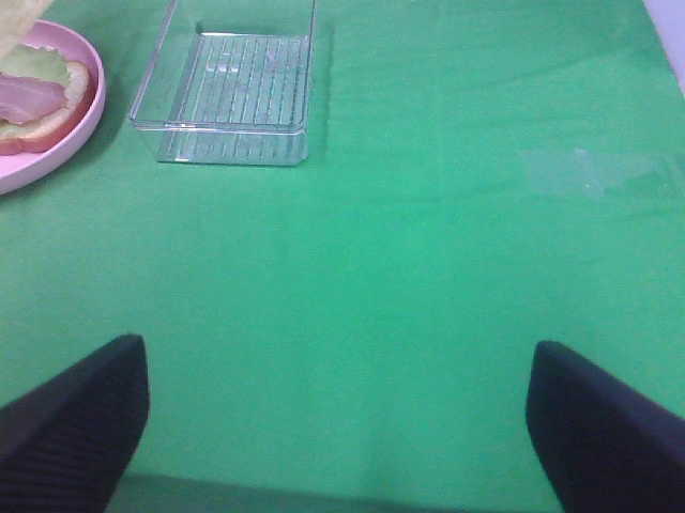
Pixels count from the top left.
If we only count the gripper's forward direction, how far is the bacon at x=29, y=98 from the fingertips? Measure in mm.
Approximately 346 mm.

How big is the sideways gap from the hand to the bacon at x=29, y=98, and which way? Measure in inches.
Roughly 9.5 in left.

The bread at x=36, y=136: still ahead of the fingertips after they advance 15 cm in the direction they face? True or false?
True.

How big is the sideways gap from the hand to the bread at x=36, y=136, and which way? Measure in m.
It comes to 0.230 m left.

